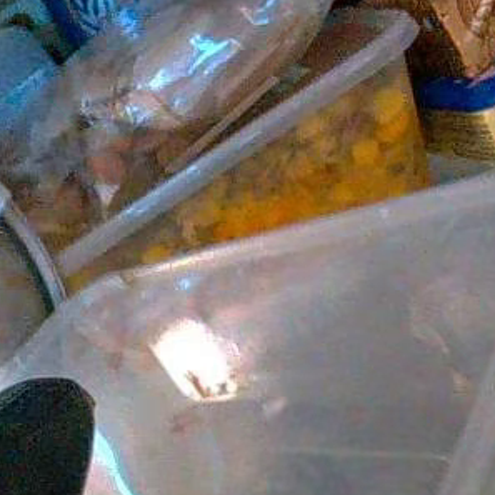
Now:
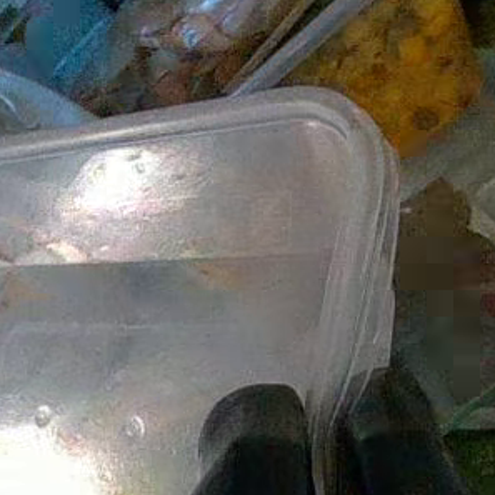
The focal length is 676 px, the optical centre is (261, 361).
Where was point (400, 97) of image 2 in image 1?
[350, 198]
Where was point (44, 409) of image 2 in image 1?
out of view
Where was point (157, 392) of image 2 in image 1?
out of view
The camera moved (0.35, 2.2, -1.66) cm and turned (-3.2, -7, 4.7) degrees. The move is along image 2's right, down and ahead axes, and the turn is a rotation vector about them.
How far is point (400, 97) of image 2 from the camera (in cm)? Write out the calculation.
Same point in image 1: (350, 198)
Lens distortion: small
Without the rotation = (350, 198) rotated by (3.2, 7, -4.7) degrees = (422, 143)
Parallax in y = 143 - 97 = 46 px
Pixels from centre = 143 - 361 = -218 px
Depth = (focal length · move down - pixels from centre · move ahead) / parallax = (676 · 2.2 - (-218) · (-1.66)) / 46 = (1487.2 - 361.88) / 46 = 1125.32 / 46 = 24.5 cm
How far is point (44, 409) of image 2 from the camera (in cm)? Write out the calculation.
Same point in image 1: out of view, so can't triangulate
Estimated depth ≈ 16.0 cm
